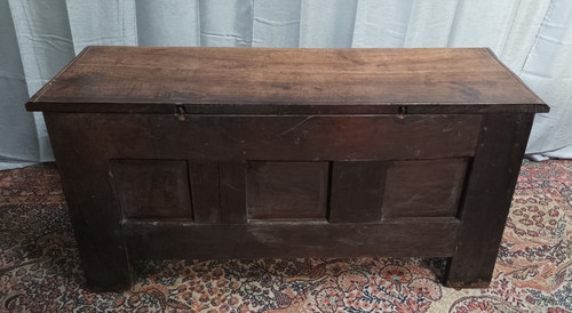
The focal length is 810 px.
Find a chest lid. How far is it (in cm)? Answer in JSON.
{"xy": [283, 83], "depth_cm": 207.8}
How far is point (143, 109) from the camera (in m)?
1.973
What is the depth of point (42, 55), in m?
2.626
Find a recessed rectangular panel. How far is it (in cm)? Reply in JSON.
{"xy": [423, 187], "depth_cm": 213.8}
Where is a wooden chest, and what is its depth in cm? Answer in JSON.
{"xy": [287, 157], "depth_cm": 205.4}
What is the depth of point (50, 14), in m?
2.566
